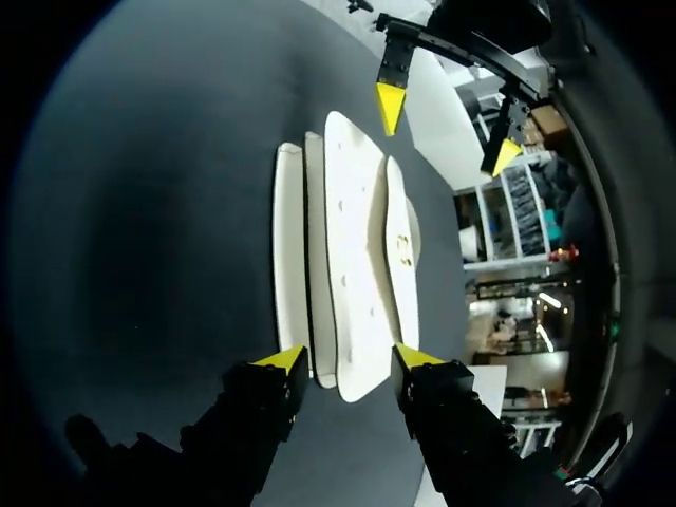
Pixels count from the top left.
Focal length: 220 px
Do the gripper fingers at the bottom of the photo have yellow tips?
Yes, they do.
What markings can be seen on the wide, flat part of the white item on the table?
It has several small, faint round spots or dimples scattered over its pale surface.
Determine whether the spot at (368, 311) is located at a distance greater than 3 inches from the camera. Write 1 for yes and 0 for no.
1
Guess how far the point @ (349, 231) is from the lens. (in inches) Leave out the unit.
5.5
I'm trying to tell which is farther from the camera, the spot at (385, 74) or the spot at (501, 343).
spot at (501, 343)
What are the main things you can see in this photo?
A white folded item, a dark tabletop, black grippers with yellow tips, and shelves in the background.
